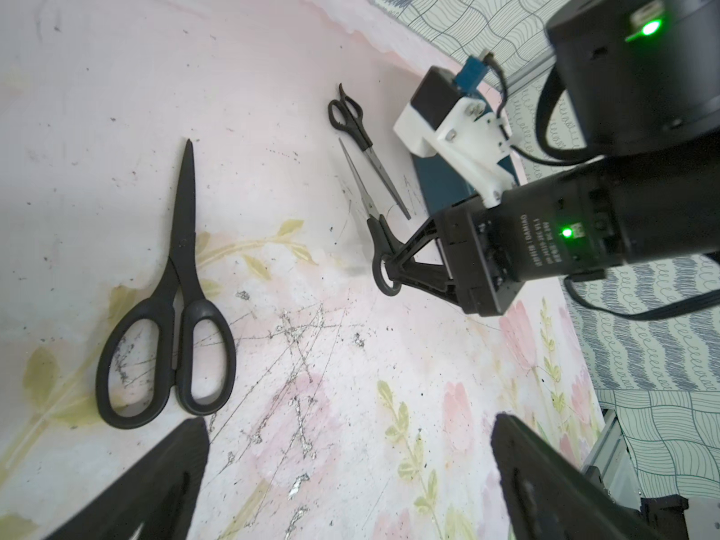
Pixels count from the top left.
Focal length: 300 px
* **the spot at pixel (394, 168) to the spot at pixel (252, 153) depth separation:** 126mm
* **closest between the spot at pixel (80, 501) and the spot at pixel (542, 396):** the spot at pixel (80, 501)
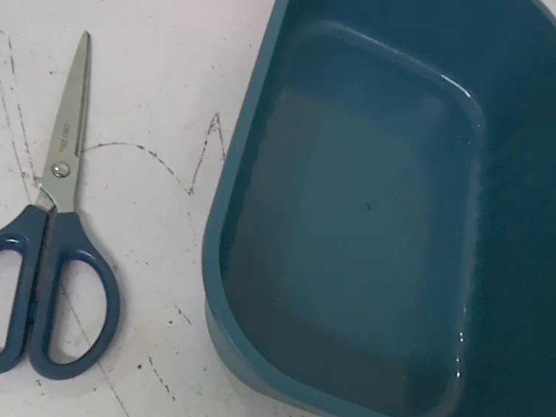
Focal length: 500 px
* **closest between the spot at pixel (176, 123) and the spot at pixel (464, 161):** the spot at pixel (176, 123)
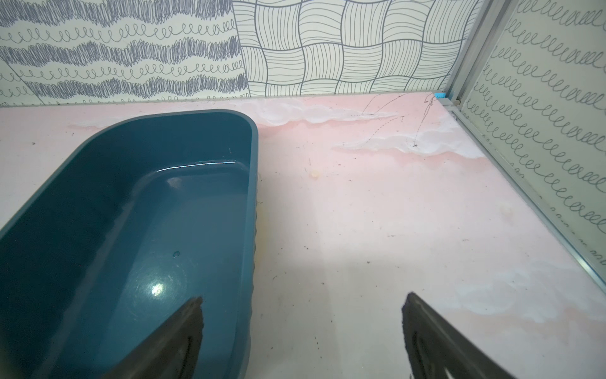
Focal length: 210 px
* **closest between the spot at pixel (363, 205) and the spot at pixel (301, 116):** the spot at pixel (363, 205)
